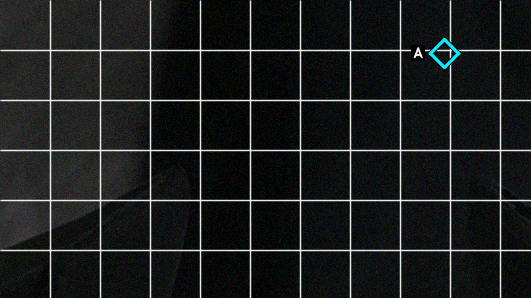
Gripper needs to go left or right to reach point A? Right.
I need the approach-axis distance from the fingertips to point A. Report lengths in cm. Roughly 5.9 centimetres.
